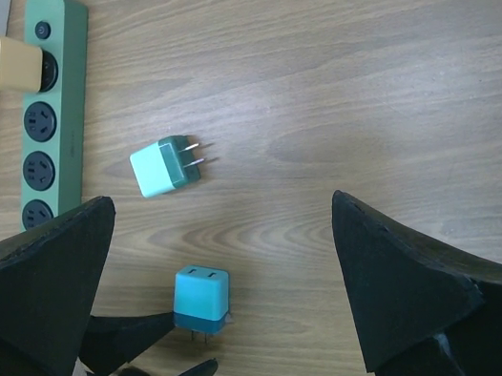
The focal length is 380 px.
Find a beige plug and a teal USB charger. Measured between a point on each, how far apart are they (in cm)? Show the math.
Beige plug: pixel (7, 64), depth ~ 28.9 cm
Teal USB charger: pixel (163, 165), depth ~ 29.9 cm
Difference in the image plane ~ 14.4 cm
Depth difference = 29.9 - 28.9 = 1.0 cm
Total distance = sqrt(difference in the image plane**2 + depth difference**2) = sqrt(14.4**2 + 1.0**2) = 14.4 cm
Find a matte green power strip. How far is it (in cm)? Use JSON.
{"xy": [66, 16], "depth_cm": 32.1}
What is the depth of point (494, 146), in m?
0.247
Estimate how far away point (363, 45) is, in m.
0.269
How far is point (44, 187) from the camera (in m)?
0.337
